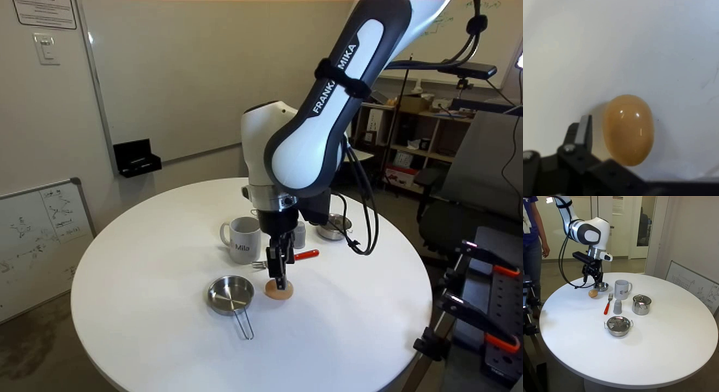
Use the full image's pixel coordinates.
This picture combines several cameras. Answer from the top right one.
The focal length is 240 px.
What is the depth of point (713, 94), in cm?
23.4
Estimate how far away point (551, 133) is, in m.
0.227
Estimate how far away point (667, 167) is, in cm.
24.0
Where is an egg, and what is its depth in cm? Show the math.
Pixel: (627, 130)
Opposite edges: (624, 94), (632, 166)
Apparent size = √((632 - 624)² + (166 - 94)²) = 72 px
True size ≈ 5.8 cm
Depth = focal length × true size / apparent size = 240 × 5.8 / 72 = 19.3 cm
